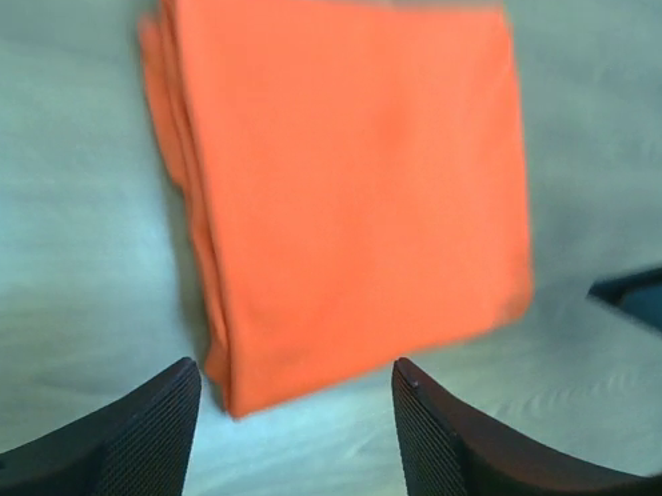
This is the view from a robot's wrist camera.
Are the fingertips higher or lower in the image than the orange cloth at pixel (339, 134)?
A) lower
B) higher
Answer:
A)
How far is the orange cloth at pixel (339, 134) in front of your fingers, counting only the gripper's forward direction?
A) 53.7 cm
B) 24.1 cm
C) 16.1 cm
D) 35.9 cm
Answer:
C)
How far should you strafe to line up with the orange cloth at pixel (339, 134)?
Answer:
right: 1.9 cm
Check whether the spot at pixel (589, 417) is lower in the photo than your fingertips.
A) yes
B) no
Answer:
A)
